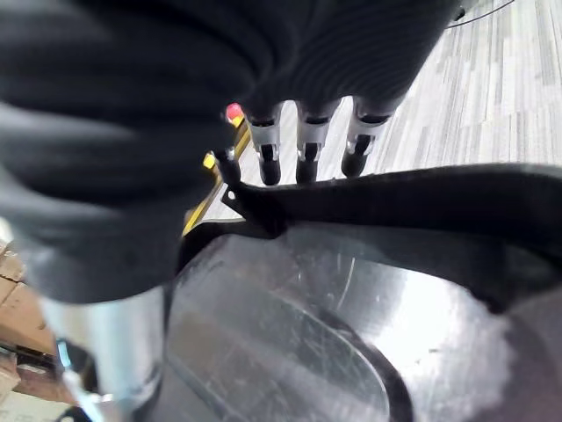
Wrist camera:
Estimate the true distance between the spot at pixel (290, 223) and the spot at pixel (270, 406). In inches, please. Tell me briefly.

Estimated: 4.3 inches.

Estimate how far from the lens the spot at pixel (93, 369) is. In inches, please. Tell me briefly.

Around 2.9 inches.

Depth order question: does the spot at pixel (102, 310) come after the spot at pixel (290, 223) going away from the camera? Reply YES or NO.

NO

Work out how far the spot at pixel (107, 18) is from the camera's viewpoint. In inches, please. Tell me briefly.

About 1.7 inches.

